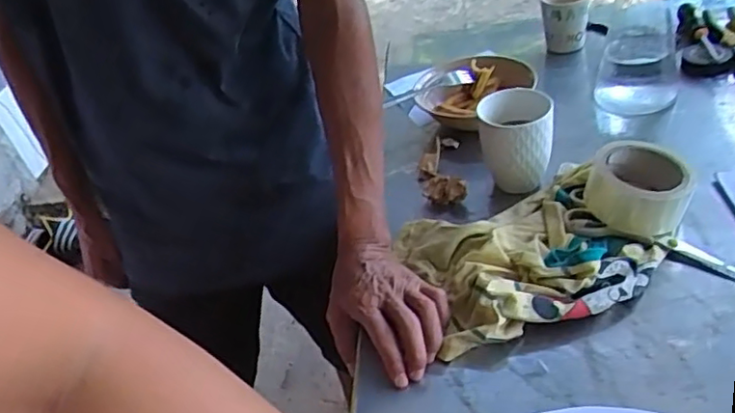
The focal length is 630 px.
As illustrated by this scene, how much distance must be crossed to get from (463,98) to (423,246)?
340 millimetres

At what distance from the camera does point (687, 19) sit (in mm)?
1016

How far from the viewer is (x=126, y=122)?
67.8 centimetres

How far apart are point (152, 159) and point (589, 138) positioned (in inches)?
21.97

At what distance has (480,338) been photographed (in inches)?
22.52

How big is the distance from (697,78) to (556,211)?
0.378 metres

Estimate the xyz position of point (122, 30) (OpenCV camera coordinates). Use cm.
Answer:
(-24.4, -17.5, 62.6)

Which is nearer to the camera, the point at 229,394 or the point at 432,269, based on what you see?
the point at 229,394

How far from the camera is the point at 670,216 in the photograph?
63.1 centimetres

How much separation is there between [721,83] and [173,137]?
29.09 inches

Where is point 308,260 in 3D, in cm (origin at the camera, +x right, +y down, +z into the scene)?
(-7.4, 6.6, 78.2)

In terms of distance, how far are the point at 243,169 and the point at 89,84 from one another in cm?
18.4

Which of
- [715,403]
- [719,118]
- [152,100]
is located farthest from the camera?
[719,118]

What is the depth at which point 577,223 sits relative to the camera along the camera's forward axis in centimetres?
67.2

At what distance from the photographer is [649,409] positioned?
19.80 inches

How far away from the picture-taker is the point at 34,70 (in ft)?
2.326

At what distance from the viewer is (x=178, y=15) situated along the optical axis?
2.041 ft

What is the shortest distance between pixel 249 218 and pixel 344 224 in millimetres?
155

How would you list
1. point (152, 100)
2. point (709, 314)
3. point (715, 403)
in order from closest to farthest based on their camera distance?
point (715, 403)
point (709, 314)
point (152, 100)

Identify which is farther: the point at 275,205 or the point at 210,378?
the point at 275,205

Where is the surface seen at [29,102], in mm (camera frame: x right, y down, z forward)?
(-412, -126, 768)

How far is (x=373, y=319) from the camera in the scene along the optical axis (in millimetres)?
581

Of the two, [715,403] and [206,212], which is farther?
[206,212]
